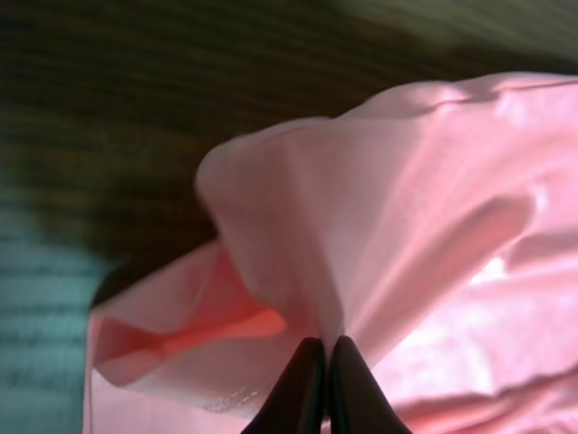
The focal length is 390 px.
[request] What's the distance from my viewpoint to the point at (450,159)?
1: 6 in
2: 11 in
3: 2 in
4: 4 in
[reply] 1
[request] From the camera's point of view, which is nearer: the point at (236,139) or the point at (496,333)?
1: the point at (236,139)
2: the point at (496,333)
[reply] 1
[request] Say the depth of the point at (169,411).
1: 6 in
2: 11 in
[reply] 1
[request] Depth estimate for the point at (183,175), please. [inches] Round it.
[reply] 5 in.
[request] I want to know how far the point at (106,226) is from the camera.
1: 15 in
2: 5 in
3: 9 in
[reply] 2
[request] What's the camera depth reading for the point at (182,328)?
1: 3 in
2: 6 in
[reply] 2
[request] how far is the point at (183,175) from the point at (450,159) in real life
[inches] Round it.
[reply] 4 in.
